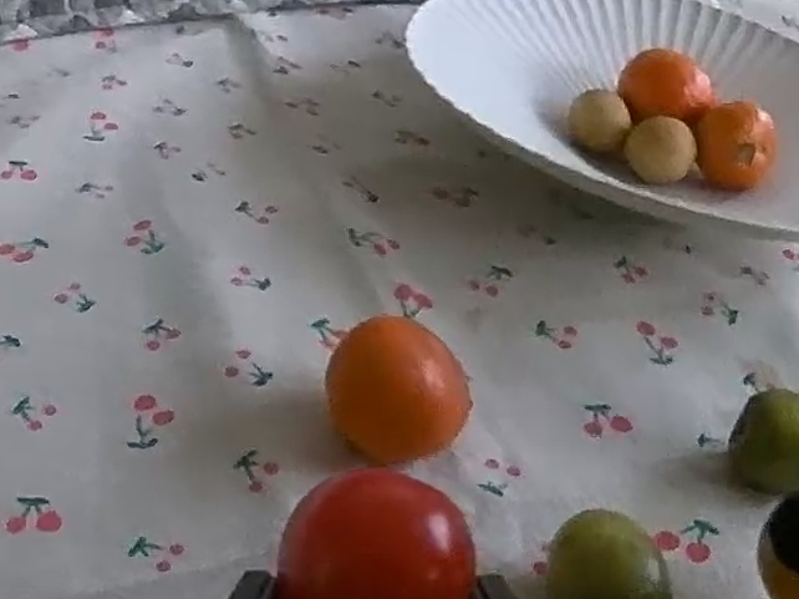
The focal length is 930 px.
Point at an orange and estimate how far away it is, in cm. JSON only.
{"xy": [397, 390], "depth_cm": 21.8}
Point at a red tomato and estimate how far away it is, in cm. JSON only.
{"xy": [376, 559], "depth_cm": 13.5}
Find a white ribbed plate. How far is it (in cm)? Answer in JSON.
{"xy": [508, 47], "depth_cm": 37.7}
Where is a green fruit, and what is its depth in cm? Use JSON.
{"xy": [605, 564], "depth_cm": 18.9}
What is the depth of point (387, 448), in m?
0.223
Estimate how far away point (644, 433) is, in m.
0.250
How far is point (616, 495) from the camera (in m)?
0.232
